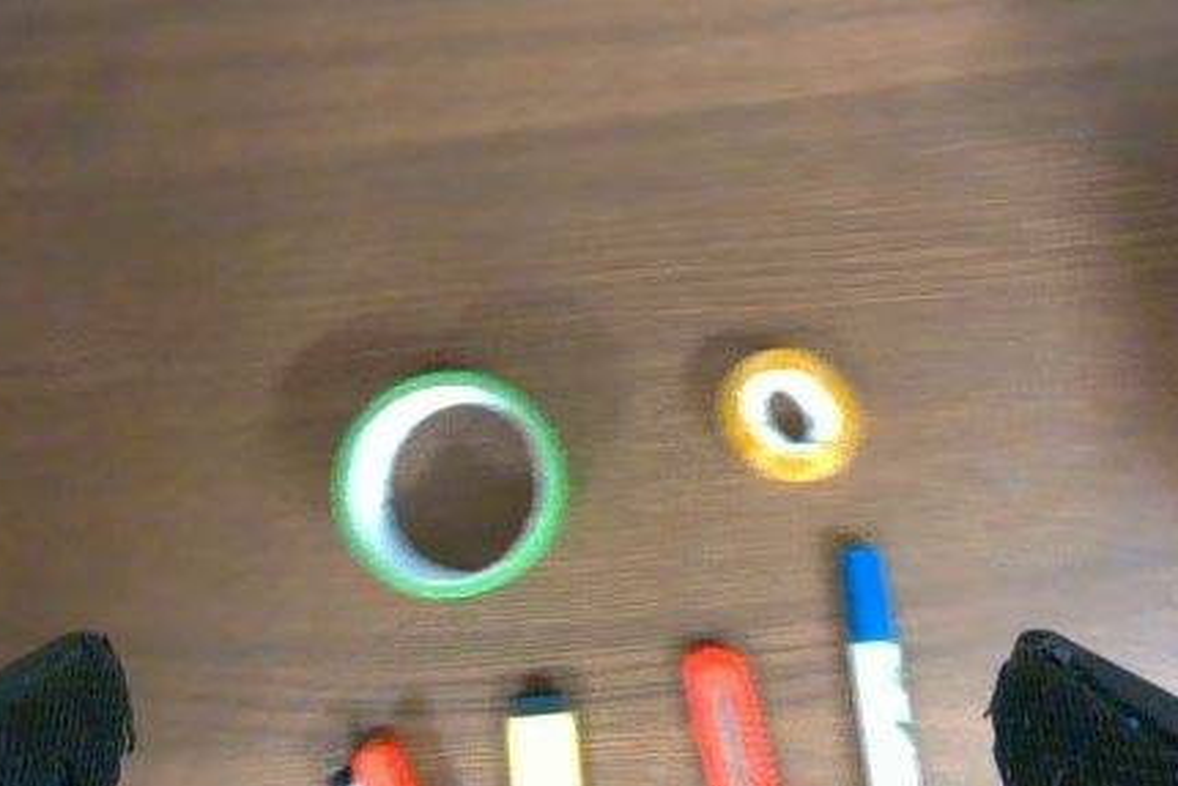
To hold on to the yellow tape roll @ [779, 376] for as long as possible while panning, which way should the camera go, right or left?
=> right
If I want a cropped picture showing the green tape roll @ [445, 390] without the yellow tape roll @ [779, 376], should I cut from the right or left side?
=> right
